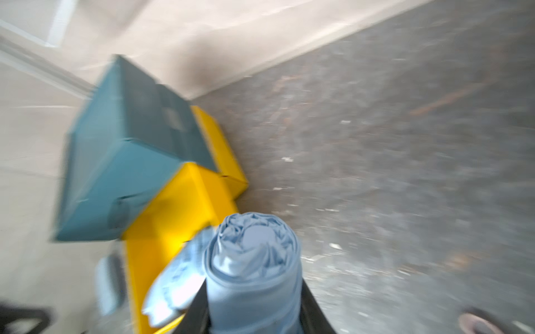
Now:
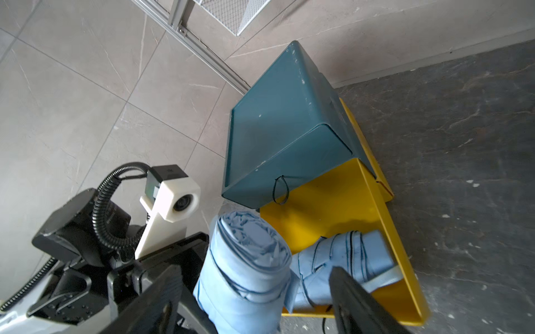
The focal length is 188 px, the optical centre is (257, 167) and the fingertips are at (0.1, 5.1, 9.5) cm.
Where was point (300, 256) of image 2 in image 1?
[166, 269]
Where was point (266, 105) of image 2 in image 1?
[96, 125]
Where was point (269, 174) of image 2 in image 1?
[101, 200]
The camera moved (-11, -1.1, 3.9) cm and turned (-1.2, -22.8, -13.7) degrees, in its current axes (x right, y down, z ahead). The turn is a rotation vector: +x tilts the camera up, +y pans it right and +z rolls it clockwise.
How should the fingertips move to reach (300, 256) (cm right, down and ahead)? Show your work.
Match in image 1: (166, 269)
Lens distortion: small
Without the rotation = (166, 269) rotated by (1.2, 22.8, 13.7) degrees = (229, 239)
Parallax in x = 229 - 300 = -71 px
Pixels from centre = 229 - 257 = -28 px
Depth = (focal length × move right - pixels from centre × move ahead) / parallax = (188 × (-11) - (-28) × 3.9) / (-71) = (-2068 - (-109.2)) / (-71) = -1958.8 / (-71) = 27.6 cm
Right of the camera ≈ 6.4 cm
Down from the camera ≈ 12.2 cm
Offset = (right, down, depth) - fingertips = (6.4, 12.2, 27.6) - (0.1, 5.1, 9.5) = (6.3, 7.1, 18.1) cm
Between the fingers? no
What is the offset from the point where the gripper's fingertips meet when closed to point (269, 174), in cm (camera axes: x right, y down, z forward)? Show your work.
Match in image 1: (101, 200)
Lens distortion: small
Without the rotation = (101, 200) rotated by (1.2, 22.8, 13.7) degrees = (198, 167)
Parallax in x = 198 - 269 = -71 px
Pixels from centre = 198 - 257 = -59 px
Depth = (focal length × move right - pixels from centre × move ahead) / parallax = (188 × (-11) - (-59) × 3.9) / (-71) = (-2068 - (-230.1)) / (-71) = -1837.9 / (-71) = 25.9 cm
Right of the camera = (x - centre x) × depth / focal length = (269 - 257) × 25.9 / 188 = 1.7 cm
Down from the camera = (y - centre y) × depth / focal length = (174 - 167) × 25.9 / 188 = 1.0 cm
Offset = (right, down, depth) - fingertips = (1.7, 1.0, 25.9) - (0.1, 5.1, 9.5) = (1.6, -4.1, 16.4) cm
Between the fingers? no
